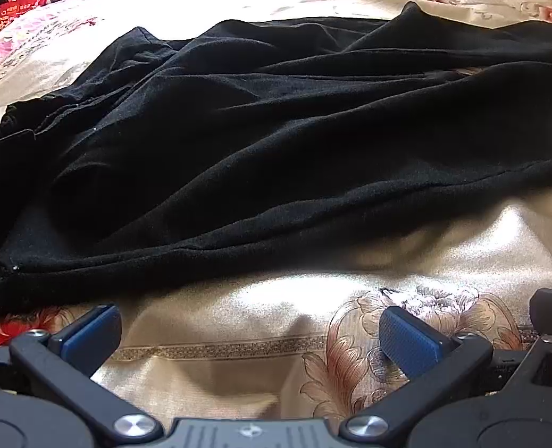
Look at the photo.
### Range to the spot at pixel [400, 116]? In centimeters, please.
The depth is 26.6 centimeters.

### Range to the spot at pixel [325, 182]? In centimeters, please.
The depth is 23.8 centimeters.

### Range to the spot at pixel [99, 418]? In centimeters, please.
The depth is 6.2 centimeters.

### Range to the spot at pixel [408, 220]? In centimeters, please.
The depth is 21.2 centimeters.

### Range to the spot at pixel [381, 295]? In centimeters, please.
The depth is 17.1 centimeters.

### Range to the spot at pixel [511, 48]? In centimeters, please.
The depth is 40.2 centimeters.

